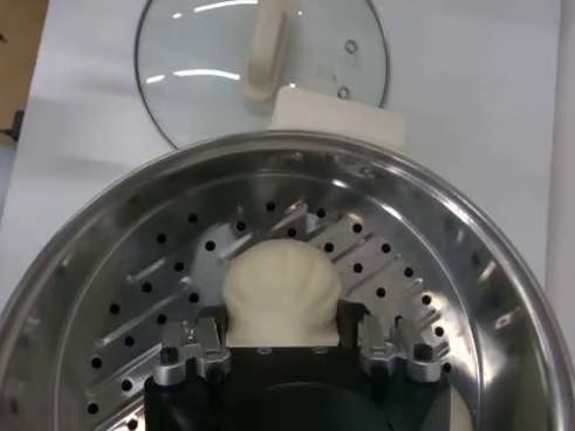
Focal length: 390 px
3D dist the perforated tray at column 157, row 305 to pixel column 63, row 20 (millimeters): 361
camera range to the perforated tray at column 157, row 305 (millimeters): 250
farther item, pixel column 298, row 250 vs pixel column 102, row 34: pixel column 102, row 34
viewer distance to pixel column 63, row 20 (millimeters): 416
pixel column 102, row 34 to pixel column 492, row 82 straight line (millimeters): 450
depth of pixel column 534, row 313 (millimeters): 208
